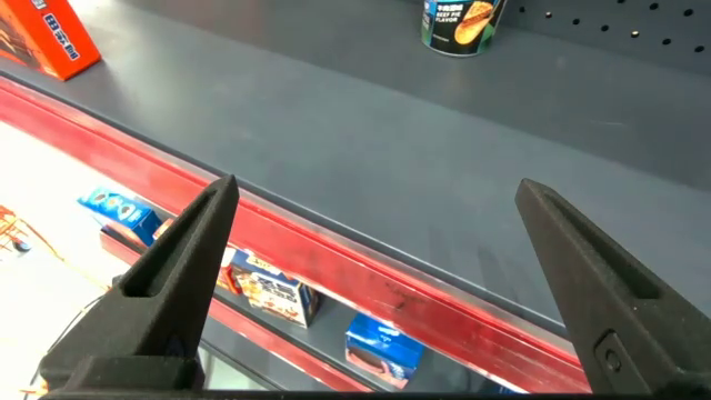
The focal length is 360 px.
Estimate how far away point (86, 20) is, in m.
0.371
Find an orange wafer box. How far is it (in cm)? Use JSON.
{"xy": [46, 40], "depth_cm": 28.6}
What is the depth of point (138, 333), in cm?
6.8
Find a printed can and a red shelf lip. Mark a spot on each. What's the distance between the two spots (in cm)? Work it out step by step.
Printed can: at (460, 21), depth ≈ 32.5 cm
Red shelf lip: at (500, 345), depth ≈ 20.4 cm
Gap in the image plane ≈ 24.4 cm
Depth gap = 32.5 - 20.4 = 12.1 cm
Total distance = √(gap in the image plane² + depth gap²) = √(24.4² + 12.1²) = 27.2 cm
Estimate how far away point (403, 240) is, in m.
0.226
